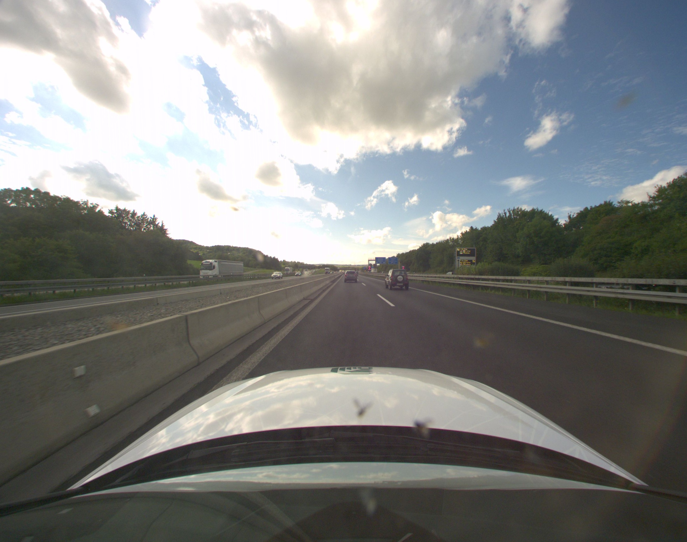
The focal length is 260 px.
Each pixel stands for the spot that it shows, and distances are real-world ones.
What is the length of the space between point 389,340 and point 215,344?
11.7ft

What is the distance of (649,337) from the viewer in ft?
18.1

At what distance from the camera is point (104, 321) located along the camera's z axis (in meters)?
4.88

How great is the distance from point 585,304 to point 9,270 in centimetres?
5054

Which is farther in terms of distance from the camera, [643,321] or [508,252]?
[508,252]

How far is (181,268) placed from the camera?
191ft

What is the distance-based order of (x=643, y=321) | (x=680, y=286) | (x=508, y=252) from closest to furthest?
(x=643, y=321) < (x=680, y=286) < (x=508, y=252)

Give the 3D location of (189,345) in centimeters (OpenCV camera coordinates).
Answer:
(-272, 128, 439)

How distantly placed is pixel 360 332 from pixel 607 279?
10.6 meters

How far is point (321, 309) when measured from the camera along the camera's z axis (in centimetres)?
1073

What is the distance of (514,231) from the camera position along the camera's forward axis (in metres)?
49.8

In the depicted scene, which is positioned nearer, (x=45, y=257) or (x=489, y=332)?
(x=489, y=332)

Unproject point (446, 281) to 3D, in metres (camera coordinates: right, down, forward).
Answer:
(10.04, 1.25, 26.29)

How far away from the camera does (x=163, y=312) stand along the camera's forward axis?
5.96 meters

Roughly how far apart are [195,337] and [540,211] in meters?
60.9

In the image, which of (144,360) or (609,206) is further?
(609,206)

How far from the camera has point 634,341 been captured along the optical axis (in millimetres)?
5233

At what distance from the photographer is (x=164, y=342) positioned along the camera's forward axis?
3.76 metres

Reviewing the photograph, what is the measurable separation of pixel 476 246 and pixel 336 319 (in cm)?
6661

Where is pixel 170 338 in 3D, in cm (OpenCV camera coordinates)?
(-277, 106, 399)

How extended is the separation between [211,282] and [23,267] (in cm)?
1932

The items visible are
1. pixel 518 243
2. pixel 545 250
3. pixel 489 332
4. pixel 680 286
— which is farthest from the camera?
pixel 518 243

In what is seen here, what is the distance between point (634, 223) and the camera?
31857 mm
